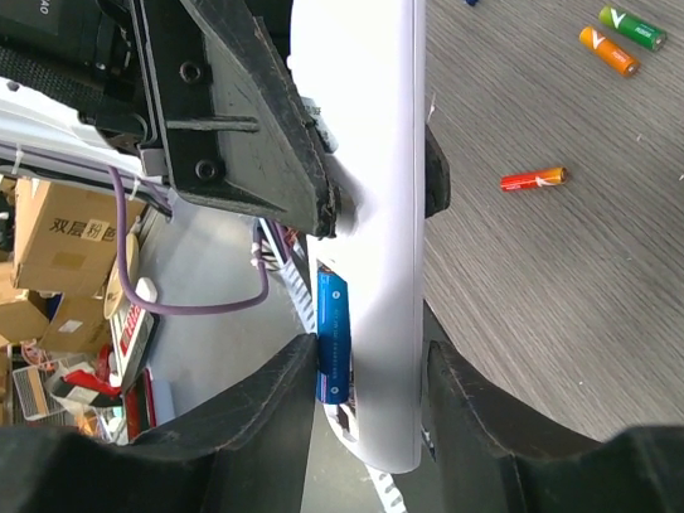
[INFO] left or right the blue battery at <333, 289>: left
